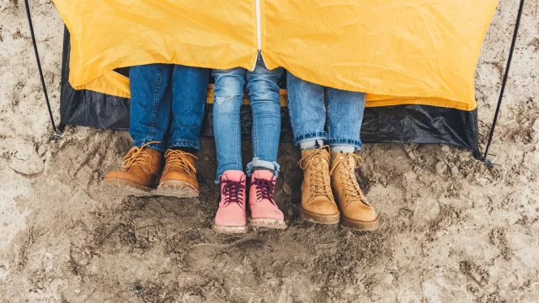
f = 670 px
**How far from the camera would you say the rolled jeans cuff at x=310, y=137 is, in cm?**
227.2 centimeters

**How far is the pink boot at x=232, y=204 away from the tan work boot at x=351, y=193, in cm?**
39.5 centimeters

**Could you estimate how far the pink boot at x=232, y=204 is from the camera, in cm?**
216.0 centimeters

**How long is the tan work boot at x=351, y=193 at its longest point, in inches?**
10.6 inches

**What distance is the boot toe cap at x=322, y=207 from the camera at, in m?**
2.159 meters

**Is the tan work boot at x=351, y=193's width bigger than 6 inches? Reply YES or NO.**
NO

